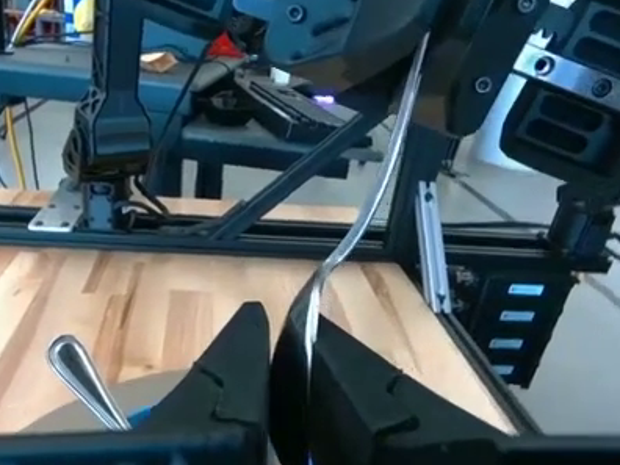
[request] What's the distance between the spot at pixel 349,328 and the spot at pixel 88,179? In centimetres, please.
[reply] Roughly 33.0cm.
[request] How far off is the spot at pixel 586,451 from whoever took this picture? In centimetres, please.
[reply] About 3.8cm.
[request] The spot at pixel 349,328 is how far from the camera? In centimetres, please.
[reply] The depth is 50.4cm.
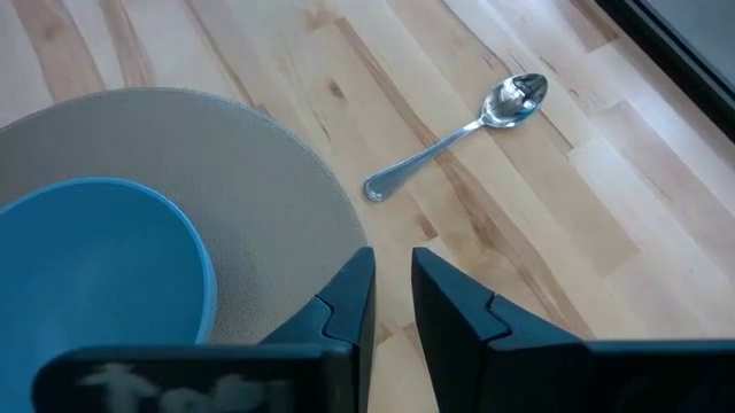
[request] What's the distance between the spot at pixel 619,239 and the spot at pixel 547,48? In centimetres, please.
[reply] Roughly 18.7cm.
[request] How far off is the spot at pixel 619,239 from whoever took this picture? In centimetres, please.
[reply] About 29.6cm.
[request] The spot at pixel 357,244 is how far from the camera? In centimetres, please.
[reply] The depth is 28.9cm.
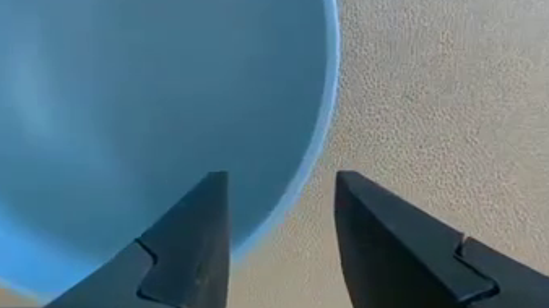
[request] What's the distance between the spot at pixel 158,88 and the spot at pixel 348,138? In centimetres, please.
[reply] Roughly 7.7cm.
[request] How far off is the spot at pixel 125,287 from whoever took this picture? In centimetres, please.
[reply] About 6.3cm.
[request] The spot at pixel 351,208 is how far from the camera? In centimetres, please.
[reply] The depth is 9.6cm.
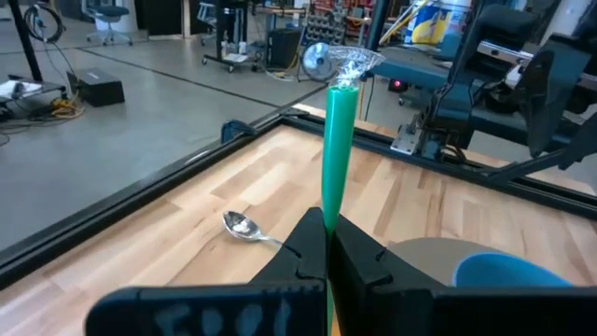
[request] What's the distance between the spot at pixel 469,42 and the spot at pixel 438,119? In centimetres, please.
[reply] Roughly 37.5cm.
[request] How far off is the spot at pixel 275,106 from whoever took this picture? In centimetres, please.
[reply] About 337.1cm.
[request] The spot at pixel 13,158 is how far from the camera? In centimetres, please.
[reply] The depth is 201.1cm.
